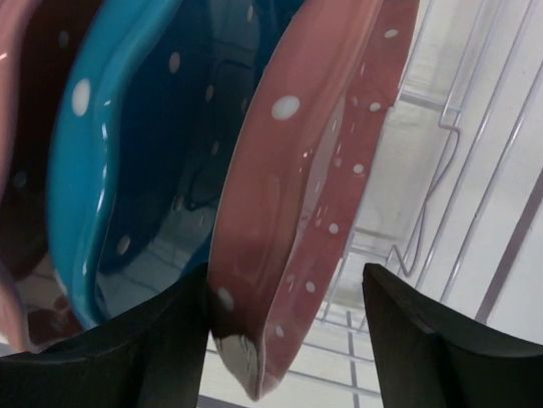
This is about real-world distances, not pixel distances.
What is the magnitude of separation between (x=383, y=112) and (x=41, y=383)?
0.610ft

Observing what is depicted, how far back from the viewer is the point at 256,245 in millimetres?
102

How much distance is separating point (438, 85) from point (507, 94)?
48 millimetres

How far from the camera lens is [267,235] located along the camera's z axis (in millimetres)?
100

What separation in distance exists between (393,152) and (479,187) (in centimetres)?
6.9

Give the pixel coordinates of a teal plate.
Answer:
(128, 168)

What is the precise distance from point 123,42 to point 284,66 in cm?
3.8

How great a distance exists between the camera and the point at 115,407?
0.066m

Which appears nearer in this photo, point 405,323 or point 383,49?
point 405,323

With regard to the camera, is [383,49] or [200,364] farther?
[383,49]

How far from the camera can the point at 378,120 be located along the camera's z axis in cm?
20.0

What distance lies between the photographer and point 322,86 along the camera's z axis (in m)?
0.095

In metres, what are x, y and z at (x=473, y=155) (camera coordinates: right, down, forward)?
(0.143, -0.034, 0.271)

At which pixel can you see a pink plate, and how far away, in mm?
(299, 219), 96 mm

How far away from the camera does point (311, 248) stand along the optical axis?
0.628 ft

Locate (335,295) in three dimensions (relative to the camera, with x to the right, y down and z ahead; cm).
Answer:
(5.0, 7.2, 30.9)

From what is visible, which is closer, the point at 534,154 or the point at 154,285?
the point at 154,285

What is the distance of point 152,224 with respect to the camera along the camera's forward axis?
150 millimetres

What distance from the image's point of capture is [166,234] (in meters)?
0.163
